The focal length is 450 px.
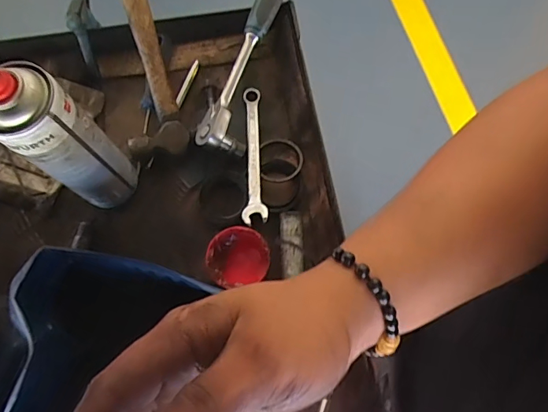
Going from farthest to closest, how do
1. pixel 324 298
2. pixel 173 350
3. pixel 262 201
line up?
1. pixel 262 201
2. pixel 324 298
3. pixel 173 350

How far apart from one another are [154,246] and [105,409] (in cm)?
34.3

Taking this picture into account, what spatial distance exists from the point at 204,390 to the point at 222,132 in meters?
0.368

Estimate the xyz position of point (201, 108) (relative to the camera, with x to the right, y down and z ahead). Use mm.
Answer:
(-90, -121, 563)

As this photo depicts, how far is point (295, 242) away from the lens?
493mm

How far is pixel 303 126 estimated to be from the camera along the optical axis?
54.5 centimetres

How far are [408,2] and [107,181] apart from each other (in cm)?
141.3

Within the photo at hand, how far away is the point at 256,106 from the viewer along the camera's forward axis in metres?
0.557

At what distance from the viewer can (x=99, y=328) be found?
1.578 feet

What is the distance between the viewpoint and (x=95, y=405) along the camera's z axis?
17.4cm

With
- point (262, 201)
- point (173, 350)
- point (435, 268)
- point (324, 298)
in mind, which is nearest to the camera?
point (173, 350)

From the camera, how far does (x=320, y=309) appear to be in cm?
20.3

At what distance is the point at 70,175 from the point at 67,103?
79 mm

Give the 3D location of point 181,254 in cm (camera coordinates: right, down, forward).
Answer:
(-10.3, 5.4, 50.7)

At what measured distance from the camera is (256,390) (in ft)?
0.573

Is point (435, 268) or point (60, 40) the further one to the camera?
point (60, 40)

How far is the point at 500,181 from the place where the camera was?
26.8 centimetres

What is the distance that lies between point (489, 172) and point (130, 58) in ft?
1.498

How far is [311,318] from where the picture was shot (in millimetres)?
197

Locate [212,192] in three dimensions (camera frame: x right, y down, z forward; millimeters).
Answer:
(-72, -15, 529)

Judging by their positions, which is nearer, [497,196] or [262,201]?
[497,196]

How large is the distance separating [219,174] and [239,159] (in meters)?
0.029
